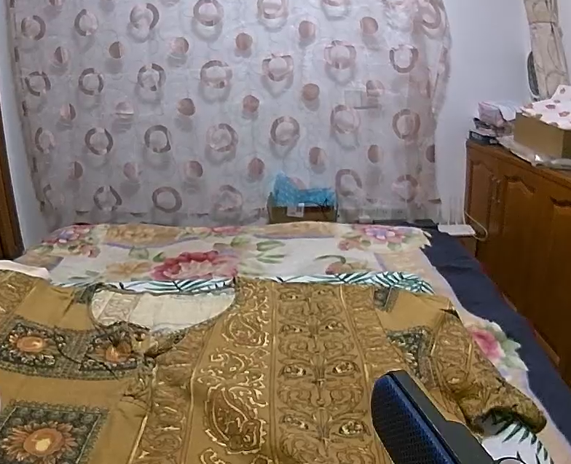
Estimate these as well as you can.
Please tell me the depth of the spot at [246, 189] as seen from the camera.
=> Maybe 89.5 inches.
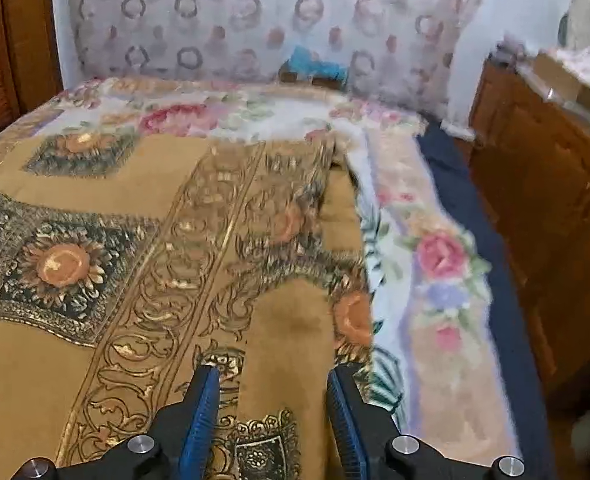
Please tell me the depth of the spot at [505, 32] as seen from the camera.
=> Maybe 58.6 inches.
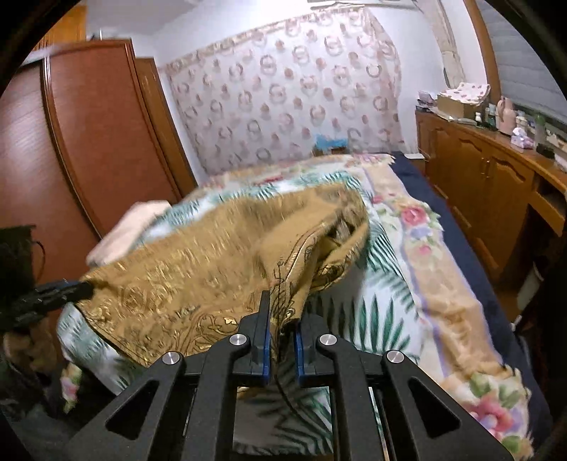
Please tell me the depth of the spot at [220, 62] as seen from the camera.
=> Maybe 61.6 inches.
